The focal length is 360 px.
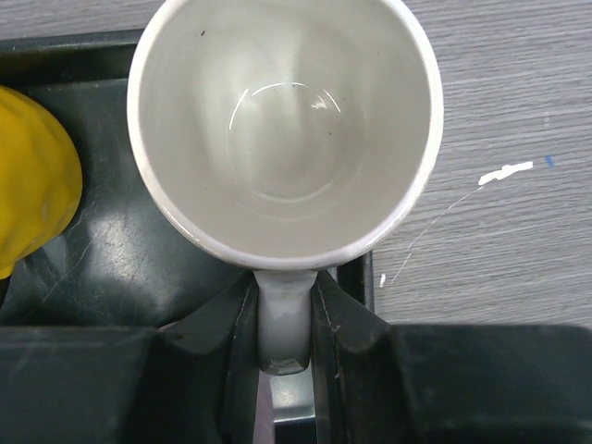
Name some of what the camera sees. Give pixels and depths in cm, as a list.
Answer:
- cream mug (283, 120): 15.2 cm

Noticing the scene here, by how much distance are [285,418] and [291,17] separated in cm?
21.9

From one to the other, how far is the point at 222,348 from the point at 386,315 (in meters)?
0.168

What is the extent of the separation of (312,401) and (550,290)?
0.531 feet

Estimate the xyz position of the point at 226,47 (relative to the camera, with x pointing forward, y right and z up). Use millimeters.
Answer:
(122, -22, 60)

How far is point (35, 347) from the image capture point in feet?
0.108

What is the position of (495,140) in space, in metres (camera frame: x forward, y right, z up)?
(0.196, 0.111, 0.047)

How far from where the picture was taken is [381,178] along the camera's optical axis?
0.117m

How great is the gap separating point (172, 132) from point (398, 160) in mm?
71

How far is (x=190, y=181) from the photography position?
118mm

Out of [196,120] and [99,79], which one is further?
[99,79]

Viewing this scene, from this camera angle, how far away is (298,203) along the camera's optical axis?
150 millimetres

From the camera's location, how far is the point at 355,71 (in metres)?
0.126

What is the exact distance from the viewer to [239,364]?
3.44 inches

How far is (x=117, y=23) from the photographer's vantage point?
0.173 metres

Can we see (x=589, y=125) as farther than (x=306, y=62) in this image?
Yes

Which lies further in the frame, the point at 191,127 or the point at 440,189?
the point at 440,189

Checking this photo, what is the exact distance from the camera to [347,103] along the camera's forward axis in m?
0.140
